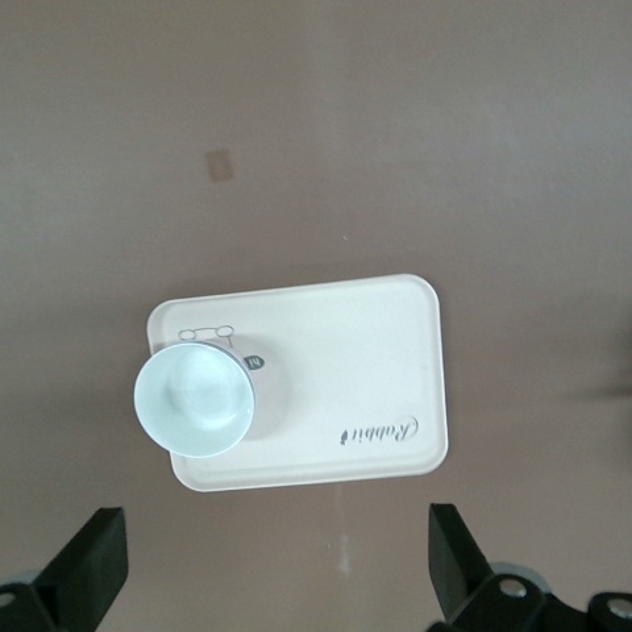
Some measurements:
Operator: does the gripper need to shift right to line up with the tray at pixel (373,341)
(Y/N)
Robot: Y
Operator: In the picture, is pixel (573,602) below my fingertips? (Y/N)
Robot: Y
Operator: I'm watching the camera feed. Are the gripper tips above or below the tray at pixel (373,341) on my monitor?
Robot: below
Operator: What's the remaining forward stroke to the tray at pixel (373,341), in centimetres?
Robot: 37.8 centimetres
